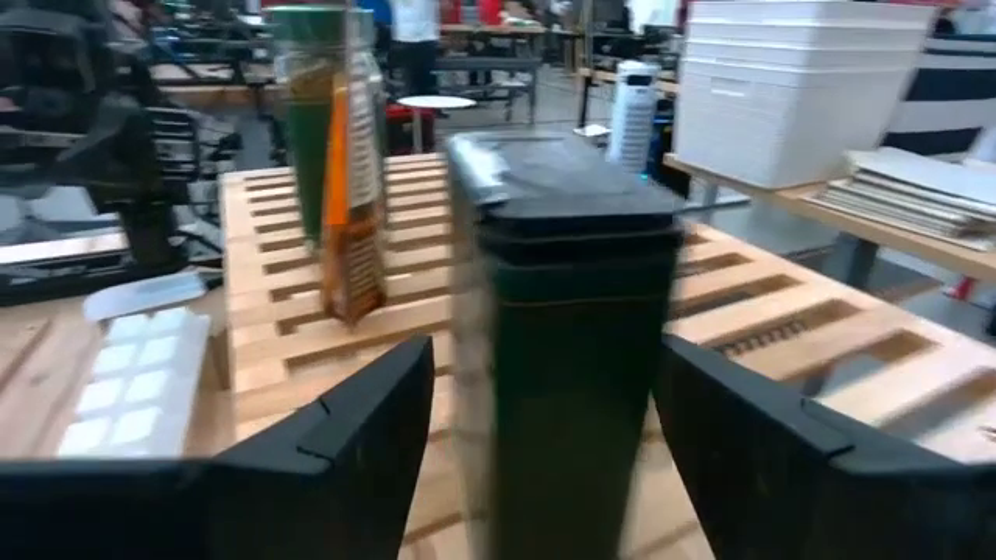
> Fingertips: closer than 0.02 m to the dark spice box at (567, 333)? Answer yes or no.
No.
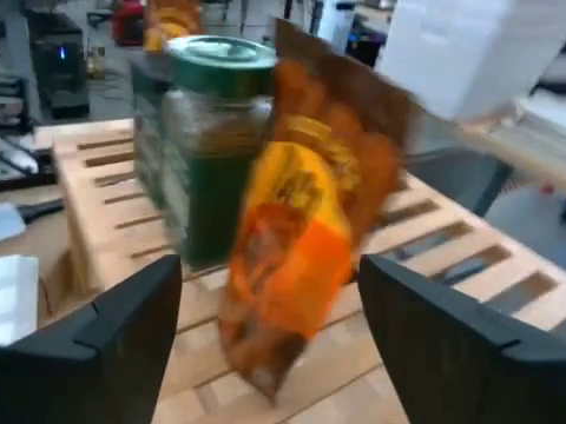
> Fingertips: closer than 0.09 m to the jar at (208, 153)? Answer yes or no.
Yes.
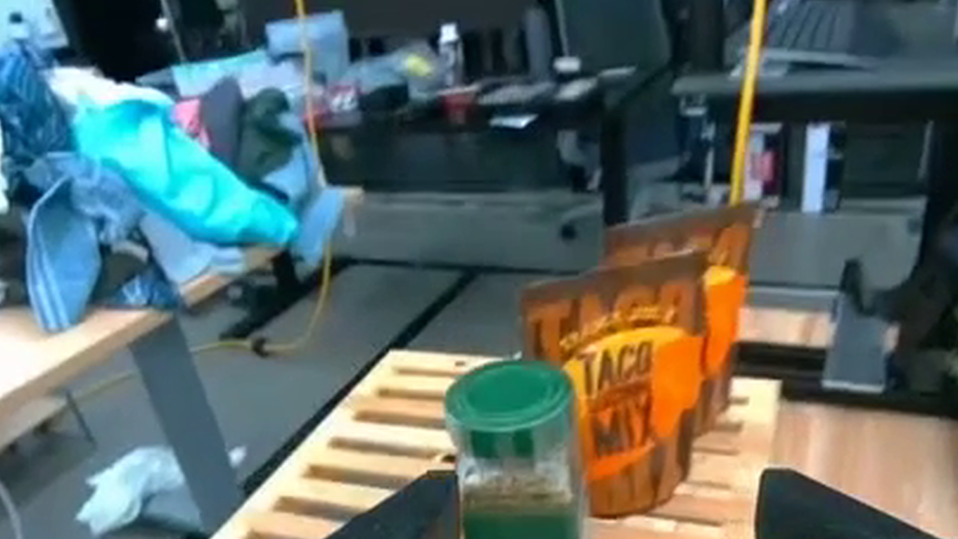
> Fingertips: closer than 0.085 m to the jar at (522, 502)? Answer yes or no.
No.
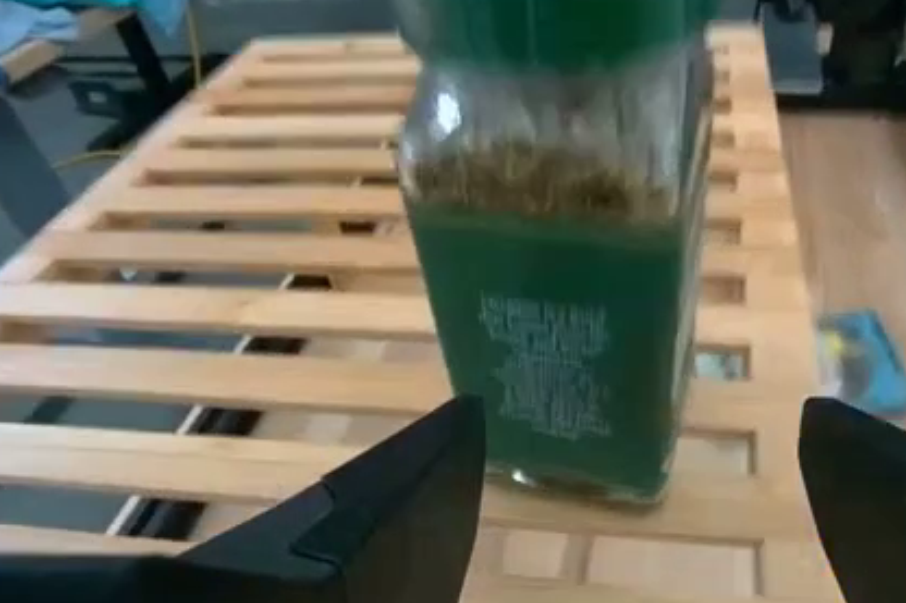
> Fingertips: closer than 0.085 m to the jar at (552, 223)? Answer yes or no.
Yes.
